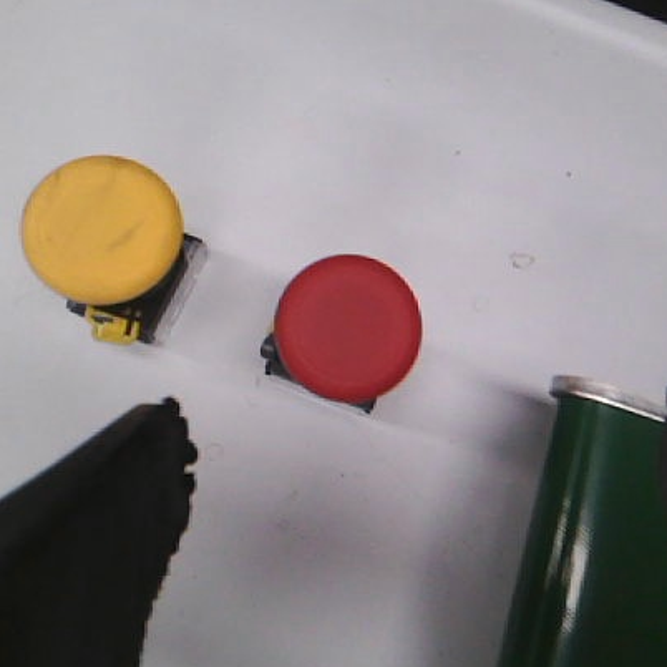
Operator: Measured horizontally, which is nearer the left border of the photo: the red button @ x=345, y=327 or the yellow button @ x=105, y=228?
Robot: The yellow button.
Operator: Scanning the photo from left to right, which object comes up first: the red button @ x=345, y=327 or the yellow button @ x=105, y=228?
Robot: The yellow button.
